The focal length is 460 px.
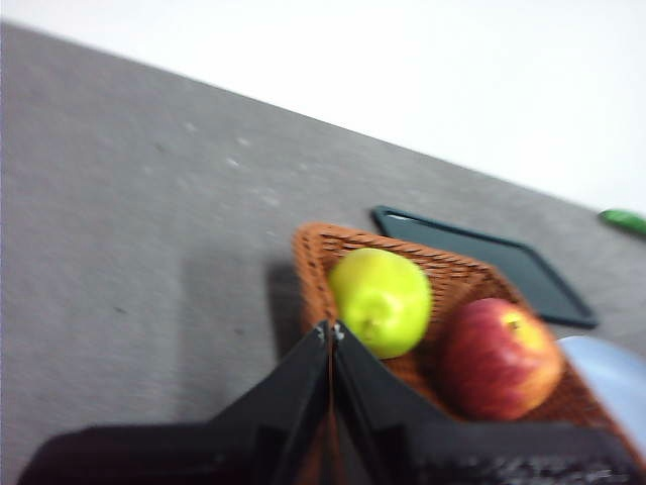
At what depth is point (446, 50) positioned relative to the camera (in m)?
0.763

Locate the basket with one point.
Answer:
(323,253)

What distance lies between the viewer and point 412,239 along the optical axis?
0.524 metres

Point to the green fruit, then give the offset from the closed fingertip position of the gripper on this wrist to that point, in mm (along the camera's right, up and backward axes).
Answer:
(382, 301), offset (30, -7, -130)

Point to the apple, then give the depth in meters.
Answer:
(499, 357), 0.268 meters

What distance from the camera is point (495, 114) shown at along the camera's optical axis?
0.859 meters

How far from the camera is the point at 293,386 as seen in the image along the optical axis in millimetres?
91

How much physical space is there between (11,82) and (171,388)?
1.293 ft

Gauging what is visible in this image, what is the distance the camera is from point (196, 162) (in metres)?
0.474

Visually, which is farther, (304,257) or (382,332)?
(304,257)

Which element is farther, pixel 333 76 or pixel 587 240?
pixel 587 240

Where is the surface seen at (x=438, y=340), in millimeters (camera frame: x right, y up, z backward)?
(76, -68, -321)

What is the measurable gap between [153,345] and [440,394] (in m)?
0.186

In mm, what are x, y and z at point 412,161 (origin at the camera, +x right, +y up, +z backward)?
(142, 143, -798)

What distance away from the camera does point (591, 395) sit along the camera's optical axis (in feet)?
0.968

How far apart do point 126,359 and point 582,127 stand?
37.35 inches

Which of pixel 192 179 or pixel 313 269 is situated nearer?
pixel 313 269

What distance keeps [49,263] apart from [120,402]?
0.363 feet

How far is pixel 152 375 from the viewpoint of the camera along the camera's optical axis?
249 mm

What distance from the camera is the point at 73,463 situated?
0.051 metres
